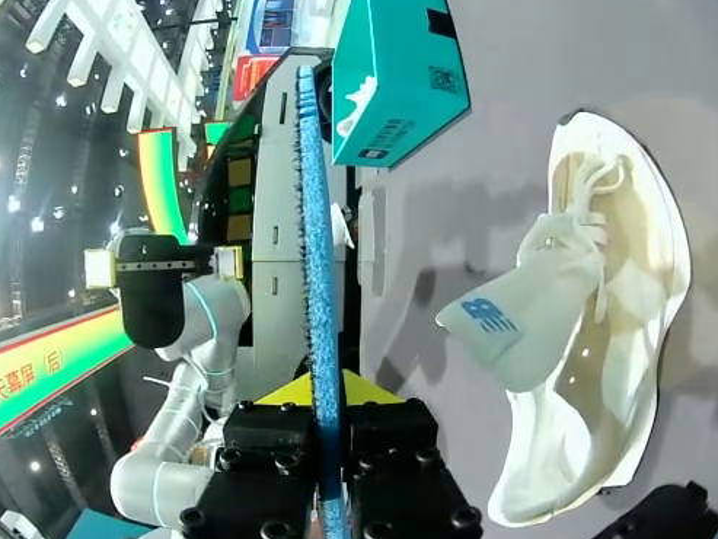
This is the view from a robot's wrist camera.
How far away from the viewer does the spot at (x=236, y=95) sit? Tell me briefly.
=> Maybe 5.68 m.
Say the depth of the spot at (x=545, y=271). Tell me briefly.
=> That's 0.14 m.
From the camera, how far is the spot at (x=169, y=206)? Tell me briefly.
=> Somewhere near 5.65 m.
Of the spot at (x=532, y=109) and the spot at (x=163, y=469), which one is farther from the camera? Tell me briefly.
=> The spot at (x=163, y=469) is the more distant one.
What's the camera's distance to the spot at (x=252, y=292)? Tell me briefly.
=> Looks like 2.53 m.
